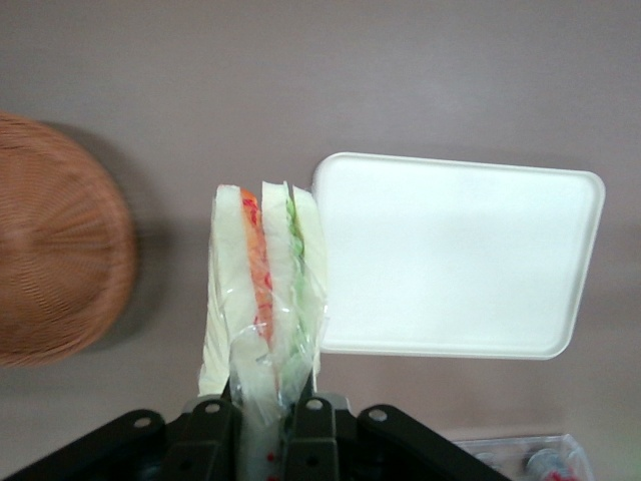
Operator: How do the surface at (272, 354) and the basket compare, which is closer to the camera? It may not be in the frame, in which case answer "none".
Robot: surface at (272, 354)
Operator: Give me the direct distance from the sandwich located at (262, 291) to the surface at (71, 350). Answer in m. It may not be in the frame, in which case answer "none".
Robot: 0.427
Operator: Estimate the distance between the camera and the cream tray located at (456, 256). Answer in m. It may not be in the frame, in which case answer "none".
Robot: 0.520
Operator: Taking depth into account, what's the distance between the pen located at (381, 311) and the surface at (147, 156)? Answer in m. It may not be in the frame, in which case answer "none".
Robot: none
